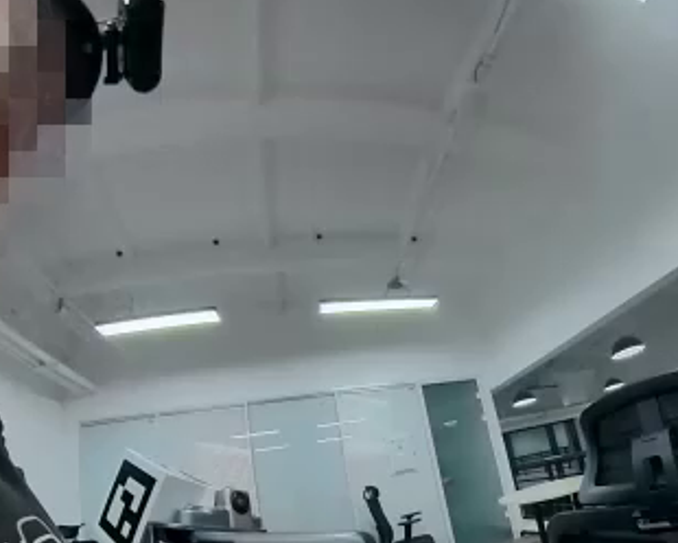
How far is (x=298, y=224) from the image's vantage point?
3575 millimetres

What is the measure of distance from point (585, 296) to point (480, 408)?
2.21m

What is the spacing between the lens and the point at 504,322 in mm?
4094

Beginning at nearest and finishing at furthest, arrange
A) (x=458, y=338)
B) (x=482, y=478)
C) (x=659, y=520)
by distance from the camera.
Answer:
(x=659, y=520) < (x=482, y=478) < (x=458, y=338)

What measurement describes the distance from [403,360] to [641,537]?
162.68 inches

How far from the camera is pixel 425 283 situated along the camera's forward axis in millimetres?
4344

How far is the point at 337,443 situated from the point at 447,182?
10.182 ft

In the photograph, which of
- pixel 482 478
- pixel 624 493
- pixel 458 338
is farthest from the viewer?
pixel 458 338

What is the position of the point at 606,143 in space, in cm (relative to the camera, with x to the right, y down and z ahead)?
(231.9, -139.8, 252.2)

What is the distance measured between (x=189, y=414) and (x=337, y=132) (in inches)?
132.14

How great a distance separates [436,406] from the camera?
3.94 metres

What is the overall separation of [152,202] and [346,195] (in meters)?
1.79

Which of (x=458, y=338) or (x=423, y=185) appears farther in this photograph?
(x=458, y=338)

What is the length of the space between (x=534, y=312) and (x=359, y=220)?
225.5 cm

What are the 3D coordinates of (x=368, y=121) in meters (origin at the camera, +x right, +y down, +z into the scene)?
(0.192, -1.213, 2.763)

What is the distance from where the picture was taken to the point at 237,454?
346.5 cm

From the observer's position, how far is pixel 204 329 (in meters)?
4.33

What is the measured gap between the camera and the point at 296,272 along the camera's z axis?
4.01 meters

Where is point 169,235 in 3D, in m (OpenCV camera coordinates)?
(-1.679, -0.416, 3.438)

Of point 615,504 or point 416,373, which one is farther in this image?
point 416,373

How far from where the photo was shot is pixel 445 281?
4342 millimetres

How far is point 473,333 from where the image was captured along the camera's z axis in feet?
15.14

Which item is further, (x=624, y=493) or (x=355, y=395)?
(x=355, y=395)
